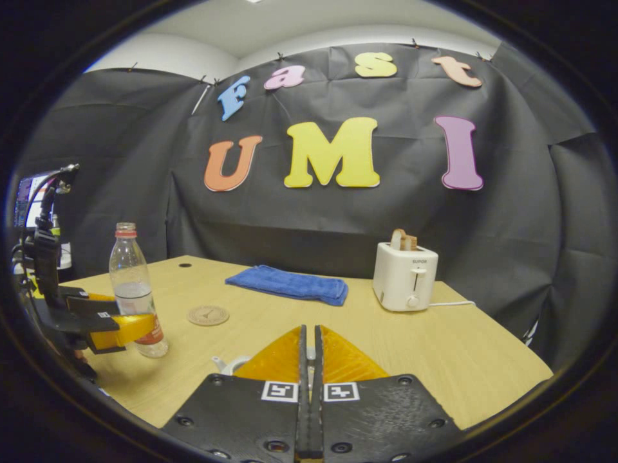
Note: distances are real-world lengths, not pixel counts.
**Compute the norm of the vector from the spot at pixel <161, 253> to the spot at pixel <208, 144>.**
76.9 centimetres.

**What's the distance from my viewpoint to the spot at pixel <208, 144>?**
98.0 centimetres.

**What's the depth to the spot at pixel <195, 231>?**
95.6 centimetres.

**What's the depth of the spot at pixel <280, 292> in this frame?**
54.0 centimetres.

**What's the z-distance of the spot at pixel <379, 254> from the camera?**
57.4 centimetres.

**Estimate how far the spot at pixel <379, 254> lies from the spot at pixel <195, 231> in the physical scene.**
89.0 centimetres.

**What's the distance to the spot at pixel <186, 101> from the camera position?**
96.2 centimetres.

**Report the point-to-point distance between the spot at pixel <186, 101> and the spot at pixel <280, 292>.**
152.0 centimetres.

